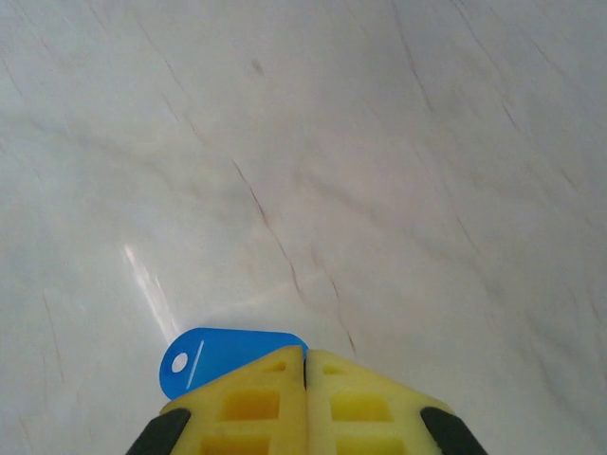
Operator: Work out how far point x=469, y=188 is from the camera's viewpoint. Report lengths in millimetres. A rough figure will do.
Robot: The z-distance from the camera to point x=469, y=188 is 122 millimeters.
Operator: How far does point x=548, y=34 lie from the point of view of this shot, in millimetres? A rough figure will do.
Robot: The range from the camera to point x=548, y=34 is 126 millimeters.
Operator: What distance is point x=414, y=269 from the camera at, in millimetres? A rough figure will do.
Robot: From the viewpoint of this photo, point x=414, y=269 is 121 millimeters away.
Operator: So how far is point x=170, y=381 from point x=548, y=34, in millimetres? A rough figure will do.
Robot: Between point x=170, y=381 and point x=548, y=34, the distance is 168 millimeters.
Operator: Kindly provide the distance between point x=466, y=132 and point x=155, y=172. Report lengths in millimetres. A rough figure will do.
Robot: Going straight from point x=466, y=132 to point x=155, y=172 covers 108 millimeters.
